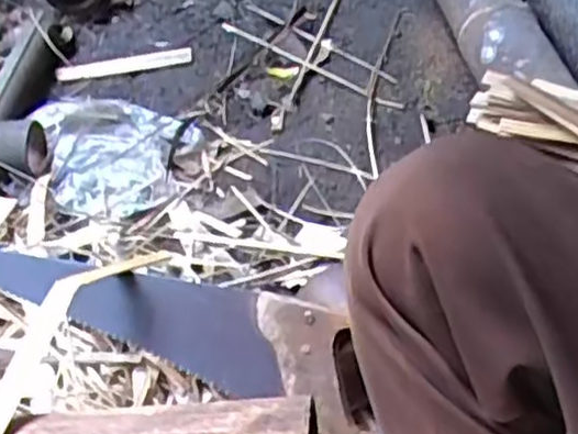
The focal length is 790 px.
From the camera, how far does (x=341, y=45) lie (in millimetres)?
1070

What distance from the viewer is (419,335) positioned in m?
0.36

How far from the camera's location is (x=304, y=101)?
99.5 cm

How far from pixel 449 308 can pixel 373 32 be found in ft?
2.55

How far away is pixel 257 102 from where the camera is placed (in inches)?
39.50

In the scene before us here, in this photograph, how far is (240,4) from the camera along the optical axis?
113.4 centimetres

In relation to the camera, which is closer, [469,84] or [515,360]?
[515,360]

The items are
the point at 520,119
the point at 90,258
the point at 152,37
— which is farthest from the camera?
the point at 152,37

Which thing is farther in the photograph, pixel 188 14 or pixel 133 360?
pixel 188 14

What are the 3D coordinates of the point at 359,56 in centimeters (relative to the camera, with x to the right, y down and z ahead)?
(9.6, -21.8, 105.9)

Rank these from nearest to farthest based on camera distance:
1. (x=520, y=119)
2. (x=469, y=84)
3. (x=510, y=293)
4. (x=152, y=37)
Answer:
(x=510, y=293) → (x=520, y=119) → (x=469, y=84) → (x=152, y=37)

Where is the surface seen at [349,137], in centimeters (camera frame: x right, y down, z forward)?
(7.3, -9.5, 93.5)

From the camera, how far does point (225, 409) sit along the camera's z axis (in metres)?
0.60

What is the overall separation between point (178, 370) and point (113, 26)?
0.58 m

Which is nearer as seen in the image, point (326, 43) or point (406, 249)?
point (406, 249)

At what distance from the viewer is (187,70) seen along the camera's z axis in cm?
103.1

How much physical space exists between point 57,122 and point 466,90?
502 millimetres

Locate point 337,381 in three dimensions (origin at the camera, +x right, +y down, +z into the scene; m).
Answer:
(0.041, 0.137, 0.660)

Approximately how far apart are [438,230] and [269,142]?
2.016 ft

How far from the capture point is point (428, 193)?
0.35 metres

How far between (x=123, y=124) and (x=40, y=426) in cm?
45.3

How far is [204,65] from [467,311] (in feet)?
2.48

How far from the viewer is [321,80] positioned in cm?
102.9
